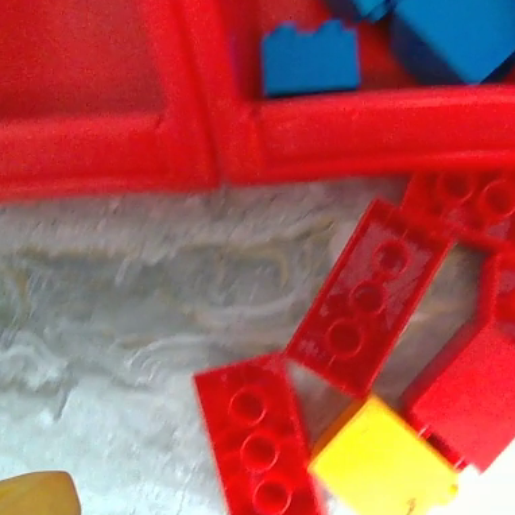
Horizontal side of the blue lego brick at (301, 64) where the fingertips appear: right
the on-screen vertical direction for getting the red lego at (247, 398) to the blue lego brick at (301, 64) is up
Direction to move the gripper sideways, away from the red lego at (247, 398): right.
